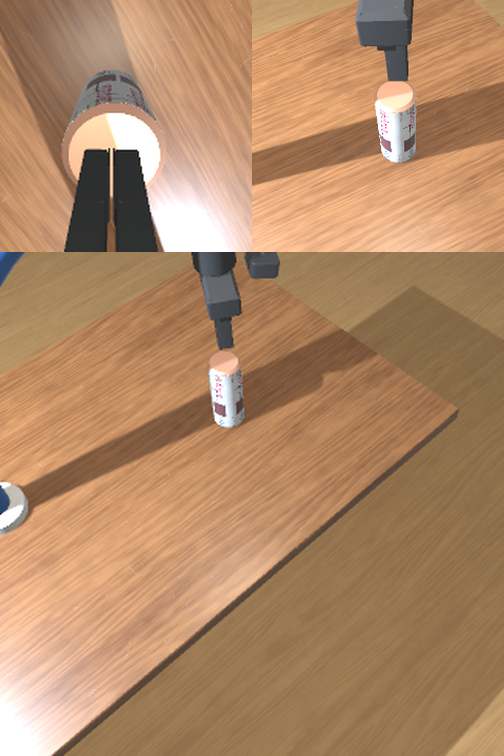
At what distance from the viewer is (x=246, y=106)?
11.87 inches

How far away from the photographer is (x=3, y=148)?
301mm

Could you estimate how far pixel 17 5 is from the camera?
0.866ft

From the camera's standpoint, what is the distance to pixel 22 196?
316 millimetres
